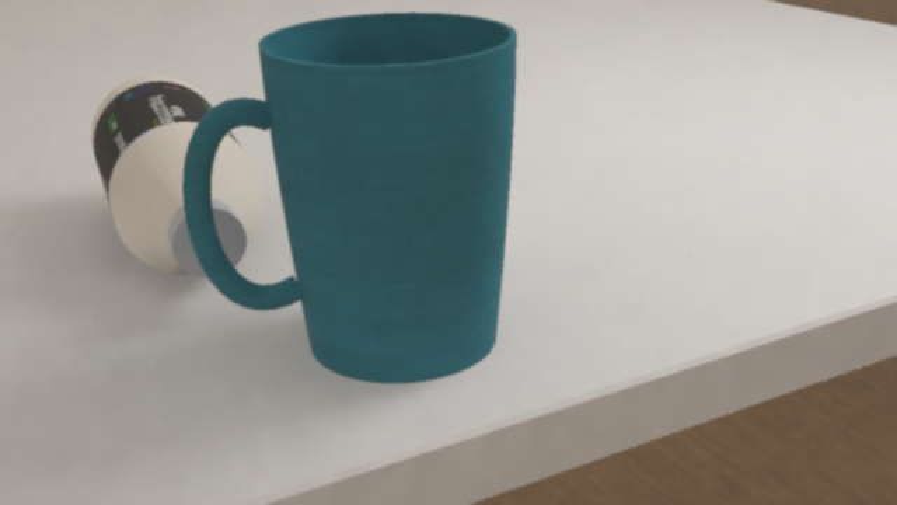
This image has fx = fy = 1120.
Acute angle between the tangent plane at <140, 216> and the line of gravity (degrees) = 8
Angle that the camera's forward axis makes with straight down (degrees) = 67
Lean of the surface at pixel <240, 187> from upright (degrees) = 23
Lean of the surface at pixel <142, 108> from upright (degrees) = 72
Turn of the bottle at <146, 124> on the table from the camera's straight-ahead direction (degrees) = 20
